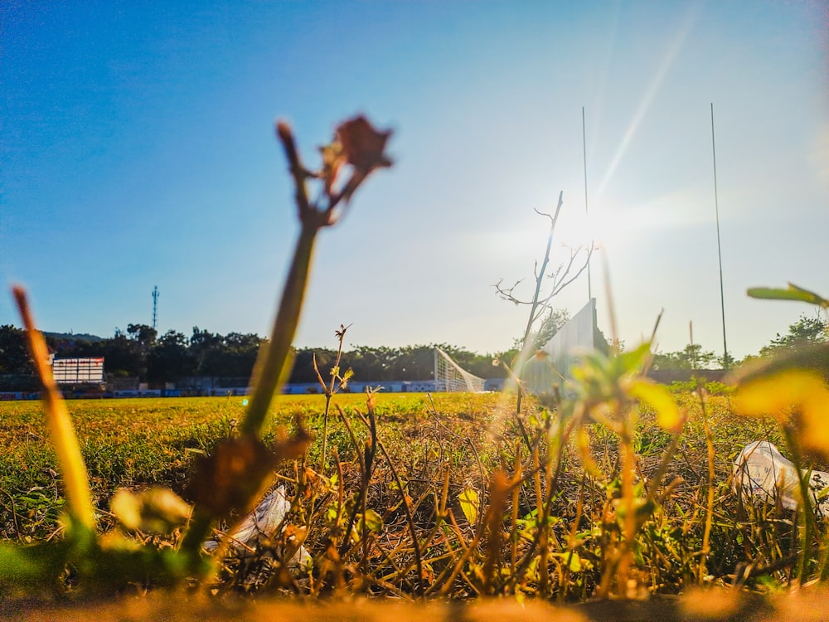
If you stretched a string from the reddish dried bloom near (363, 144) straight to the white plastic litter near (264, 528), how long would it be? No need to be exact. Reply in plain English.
Measured point to point, the reddish dried bloom near (363, 144) and the white plastic litter near (264, 528) are 23 cm apart.
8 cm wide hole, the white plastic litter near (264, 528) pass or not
Yes
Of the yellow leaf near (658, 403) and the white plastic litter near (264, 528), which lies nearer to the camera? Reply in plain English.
In the comparison between the yellow leaf near (658, 403) and the white plastic litter near (264, 528), the closer to the camera is the yellow leaf.
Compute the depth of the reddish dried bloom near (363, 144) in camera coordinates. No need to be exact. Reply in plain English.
The z-distance from the camera to the reddish dried bloom near (363, 144) is 12 cm.
